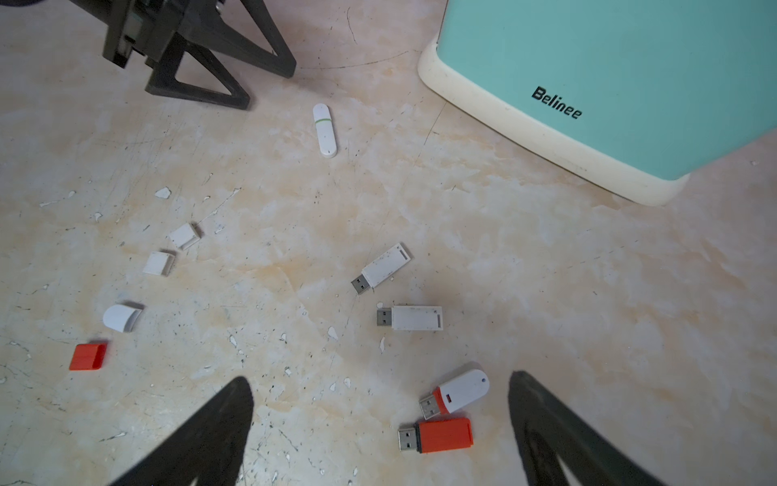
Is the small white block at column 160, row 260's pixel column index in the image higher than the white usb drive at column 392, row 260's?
No.
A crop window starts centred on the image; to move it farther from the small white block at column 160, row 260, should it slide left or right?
Right.
